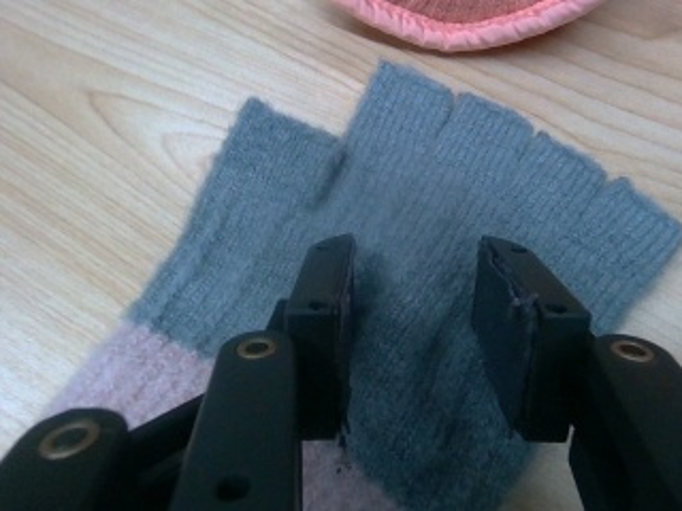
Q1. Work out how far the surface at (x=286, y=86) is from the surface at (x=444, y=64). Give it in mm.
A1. 51 millimetres.

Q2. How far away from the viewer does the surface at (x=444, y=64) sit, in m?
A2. 0.148 metres.

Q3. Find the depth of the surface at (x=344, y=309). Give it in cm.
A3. 7.8 centimetres.

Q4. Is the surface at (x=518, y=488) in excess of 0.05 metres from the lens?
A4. Yes.

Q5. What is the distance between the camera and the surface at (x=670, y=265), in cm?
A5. 11.8 centimetres.

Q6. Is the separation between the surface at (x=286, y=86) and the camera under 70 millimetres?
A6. No.

